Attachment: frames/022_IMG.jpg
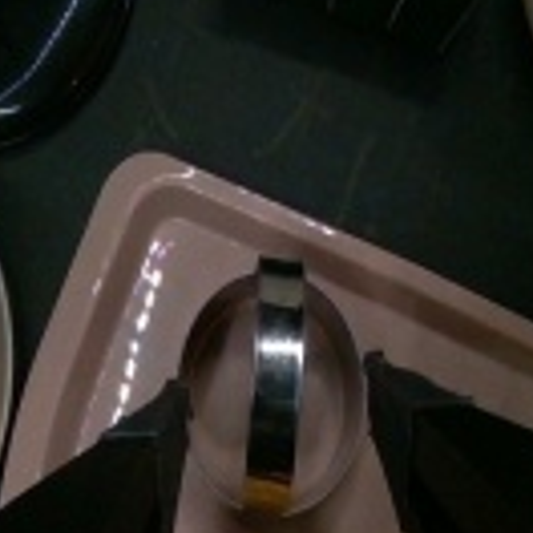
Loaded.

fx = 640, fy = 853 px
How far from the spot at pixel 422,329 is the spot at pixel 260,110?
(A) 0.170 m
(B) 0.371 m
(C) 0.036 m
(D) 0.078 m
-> (D)
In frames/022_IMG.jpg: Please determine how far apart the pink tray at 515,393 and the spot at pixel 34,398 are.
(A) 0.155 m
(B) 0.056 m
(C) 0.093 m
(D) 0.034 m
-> (A)
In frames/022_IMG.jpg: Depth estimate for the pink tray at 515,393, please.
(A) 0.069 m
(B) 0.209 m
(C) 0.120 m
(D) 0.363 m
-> (B)
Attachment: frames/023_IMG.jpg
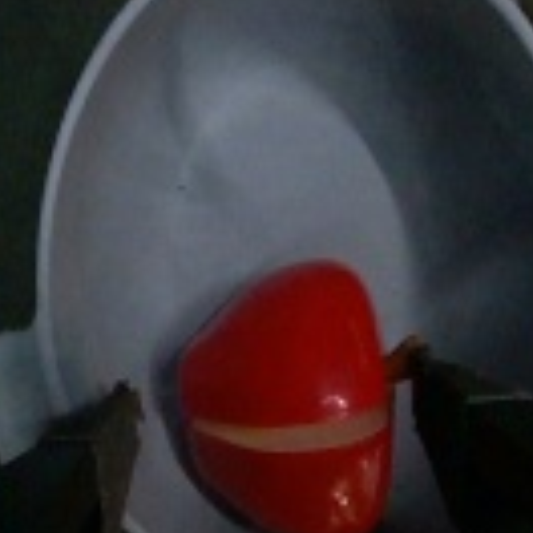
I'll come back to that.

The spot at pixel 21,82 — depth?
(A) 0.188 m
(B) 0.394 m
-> (A)
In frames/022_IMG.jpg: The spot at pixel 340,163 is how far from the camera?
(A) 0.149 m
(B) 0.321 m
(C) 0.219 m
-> (C)
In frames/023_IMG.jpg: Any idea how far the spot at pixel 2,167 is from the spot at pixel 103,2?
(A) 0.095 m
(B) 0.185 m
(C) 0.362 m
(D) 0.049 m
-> (D)
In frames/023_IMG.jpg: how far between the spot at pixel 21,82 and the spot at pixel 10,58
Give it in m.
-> 0.006 m.
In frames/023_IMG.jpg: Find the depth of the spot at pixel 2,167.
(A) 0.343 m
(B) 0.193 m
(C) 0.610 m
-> (B)
